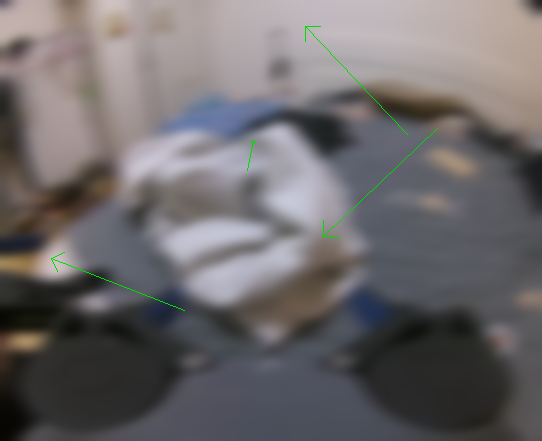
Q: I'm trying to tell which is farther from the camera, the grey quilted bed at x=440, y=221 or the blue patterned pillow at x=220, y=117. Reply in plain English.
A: Farther: the blue patterned pillow
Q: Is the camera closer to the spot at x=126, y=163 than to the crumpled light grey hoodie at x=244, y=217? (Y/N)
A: N
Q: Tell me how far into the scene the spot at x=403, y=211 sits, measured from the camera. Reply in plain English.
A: It's about 510 millimeters away.
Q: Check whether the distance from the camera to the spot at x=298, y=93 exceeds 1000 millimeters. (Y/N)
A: Y
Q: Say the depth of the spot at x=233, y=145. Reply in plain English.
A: Somewhere near 846 millimeters.
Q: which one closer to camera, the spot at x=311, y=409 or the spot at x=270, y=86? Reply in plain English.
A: Should be the spot at x=311, y=409.
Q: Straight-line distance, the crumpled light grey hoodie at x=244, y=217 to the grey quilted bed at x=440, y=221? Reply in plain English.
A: Somewhere around 433 millimeters.
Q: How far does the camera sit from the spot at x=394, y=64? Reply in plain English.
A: I'd say 1297 millimeters.
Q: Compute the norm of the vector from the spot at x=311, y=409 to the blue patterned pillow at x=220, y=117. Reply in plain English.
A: 1196 millimeters
